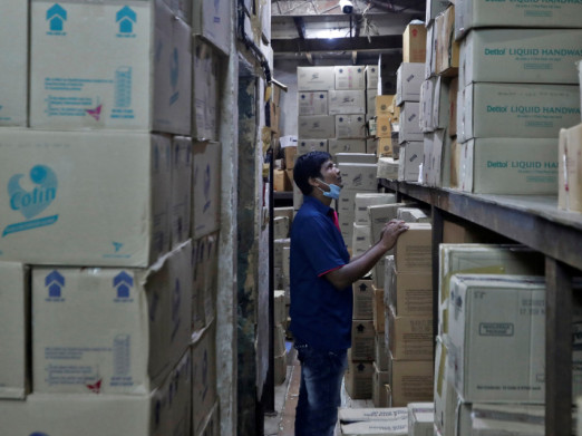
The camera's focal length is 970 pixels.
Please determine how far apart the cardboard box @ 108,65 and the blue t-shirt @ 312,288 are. Around 5.3 ft
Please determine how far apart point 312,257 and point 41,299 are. Around 5.0 ft
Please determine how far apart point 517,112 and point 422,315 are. Around 4.5 ft
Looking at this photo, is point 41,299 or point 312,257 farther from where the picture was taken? Point 312,257
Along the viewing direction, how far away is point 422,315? Around 13.2 ft
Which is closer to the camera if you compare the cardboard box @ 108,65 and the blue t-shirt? The cardboard box
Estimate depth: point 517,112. Around 9.4 ft
